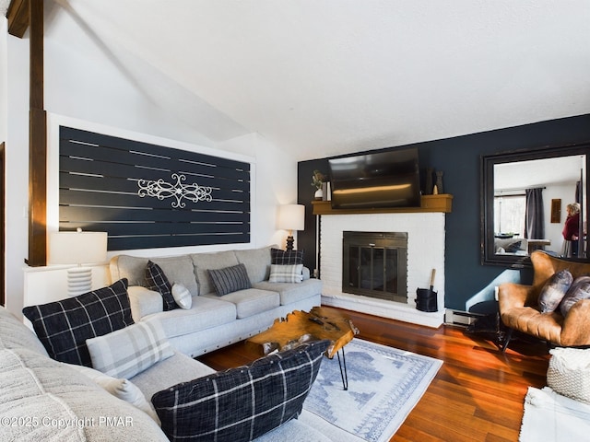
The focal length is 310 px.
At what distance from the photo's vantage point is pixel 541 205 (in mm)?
3467

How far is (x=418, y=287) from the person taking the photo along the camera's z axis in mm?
4164

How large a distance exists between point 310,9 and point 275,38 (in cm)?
45

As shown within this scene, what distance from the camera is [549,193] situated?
341 cm

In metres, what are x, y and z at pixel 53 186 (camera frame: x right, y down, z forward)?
(-2.30, -0.33, 2.96)

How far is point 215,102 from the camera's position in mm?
4000

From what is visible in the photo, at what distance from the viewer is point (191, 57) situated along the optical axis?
3188 millimetres

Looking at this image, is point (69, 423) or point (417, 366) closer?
point (69, 423)

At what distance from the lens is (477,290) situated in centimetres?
379

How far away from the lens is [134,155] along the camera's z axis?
3.49 metres

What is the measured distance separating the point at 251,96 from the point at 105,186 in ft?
6.31

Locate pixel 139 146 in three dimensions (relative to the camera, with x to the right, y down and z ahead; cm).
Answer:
(-177, -85, 353)

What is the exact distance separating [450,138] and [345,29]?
2.24 metres

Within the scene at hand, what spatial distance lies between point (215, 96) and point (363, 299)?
3.41m

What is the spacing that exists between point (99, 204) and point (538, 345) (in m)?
4.80

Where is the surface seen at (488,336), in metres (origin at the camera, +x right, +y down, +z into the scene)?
(2.16, 1.30, 3.46)

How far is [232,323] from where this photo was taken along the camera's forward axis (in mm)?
3086

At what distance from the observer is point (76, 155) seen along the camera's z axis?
3.09 m

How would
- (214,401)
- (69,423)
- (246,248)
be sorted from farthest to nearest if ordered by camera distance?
(246,248) → (214,401) → (69,423)

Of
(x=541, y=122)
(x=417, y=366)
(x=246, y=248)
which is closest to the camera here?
(x=417, y=366)

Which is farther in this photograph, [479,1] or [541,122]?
[541,122]

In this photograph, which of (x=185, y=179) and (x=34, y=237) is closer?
(x=34, y=237)

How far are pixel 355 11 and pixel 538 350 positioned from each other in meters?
3.57
